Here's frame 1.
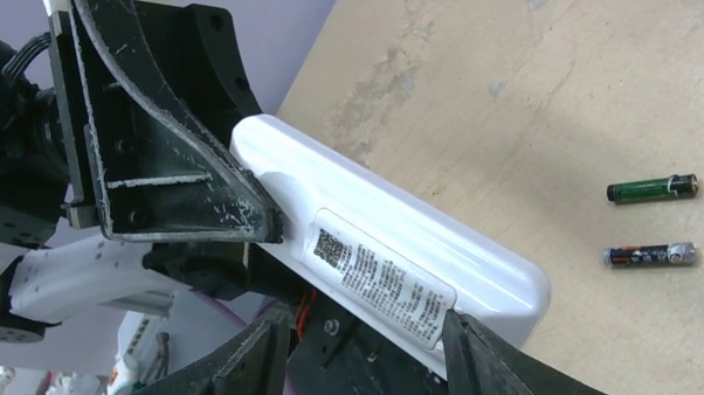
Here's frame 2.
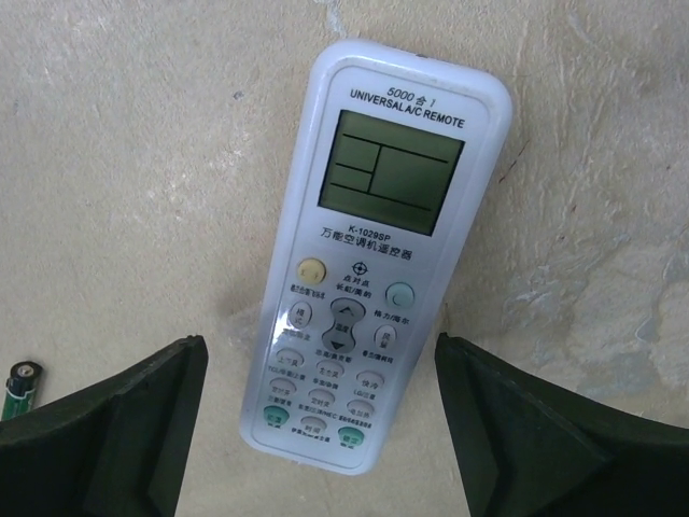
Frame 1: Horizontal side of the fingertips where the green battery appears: right
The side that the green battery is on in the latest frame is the left.
